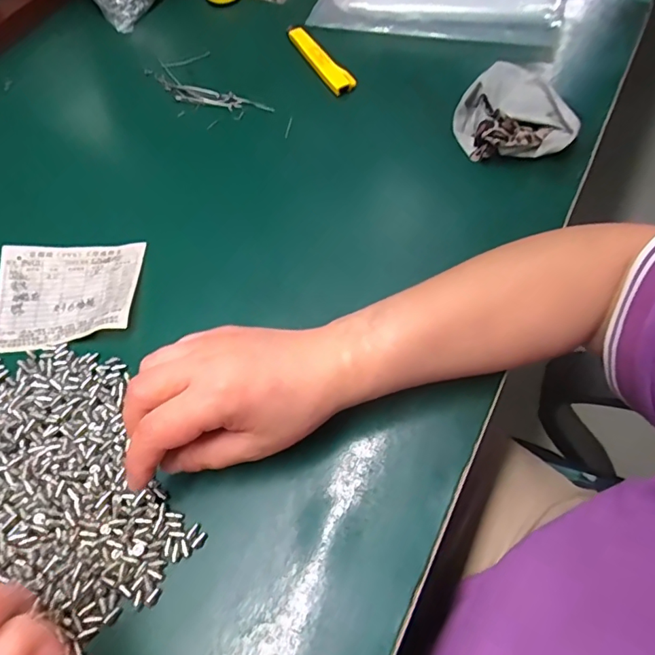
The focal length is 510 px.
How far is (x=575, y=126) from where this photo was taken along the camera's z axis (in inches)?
16.65

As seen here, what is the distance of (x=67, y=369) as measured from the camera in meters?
0.35

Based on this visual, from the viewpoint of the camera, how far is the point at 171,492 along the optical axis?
0.31 metres

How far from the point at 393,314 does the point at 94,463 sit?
0.20 m

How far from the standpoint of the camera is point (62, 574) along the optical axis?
281 millimetres

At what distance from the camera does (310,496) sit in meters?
0.30

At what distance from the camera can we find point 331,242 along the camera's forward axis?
0.80 meters

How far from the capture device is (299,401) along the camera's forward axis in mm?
273

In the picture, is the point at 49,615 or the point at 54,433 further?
the point at 54,433

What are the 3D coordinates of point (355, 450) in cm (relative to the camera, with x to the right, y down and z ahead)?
(1.8, 7.7, 31.7)

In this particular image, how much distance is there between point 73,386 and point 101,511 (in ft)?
0.30

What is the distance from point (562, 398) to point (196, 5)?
2.025 ft

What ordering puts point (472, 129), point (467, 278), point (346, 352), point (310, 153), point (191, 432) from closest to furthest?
1. point (191, 432)
2. point (346, 352)
3. point (467, 278)
4. point (472, 129)
5. point (310, 153)

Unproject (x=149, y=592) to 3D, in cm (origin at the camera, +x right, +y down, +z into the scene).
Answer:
(-9.9, 14.7, 28.2)

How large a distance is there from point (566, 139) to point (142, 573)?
446 mm

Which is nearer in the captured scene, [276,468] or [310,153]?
[276,468]

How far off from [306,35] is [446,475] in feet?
1.51

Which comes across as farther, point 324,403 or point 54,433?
point 54,433

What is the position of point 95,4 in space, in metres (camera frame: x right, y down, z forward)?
(-0.273, -0.380, 0.597)

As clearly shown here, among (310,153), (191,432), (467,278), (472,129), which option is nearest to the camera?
(191,432)

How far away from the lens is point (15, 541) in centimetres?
28.8

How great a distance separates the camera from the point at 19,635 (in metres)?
0.21

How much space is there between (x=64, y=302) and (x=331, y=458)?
0.24m
